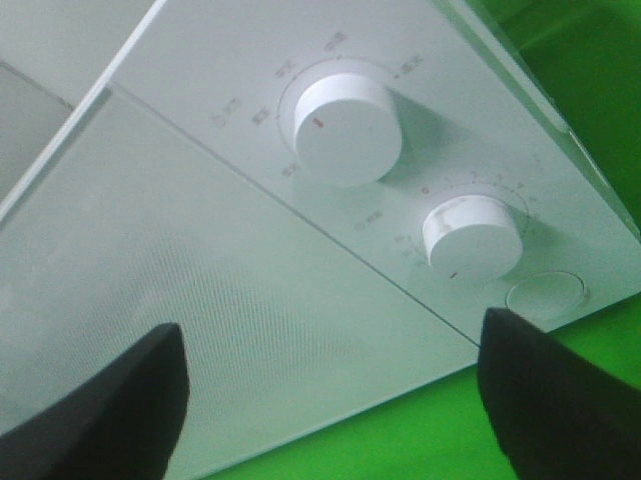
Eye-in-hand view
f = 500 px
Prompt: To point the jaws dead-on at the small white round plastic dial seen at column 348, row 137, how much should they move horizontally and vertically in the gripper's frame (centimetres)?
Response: Right: 1.0 centimeters / up: 3.9 centimeters.

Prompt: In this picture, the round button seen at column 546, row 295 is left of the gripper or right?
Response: Right.

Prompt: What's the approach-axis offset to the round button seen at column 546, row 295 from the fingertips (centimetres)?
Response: 10.6 centimeters.

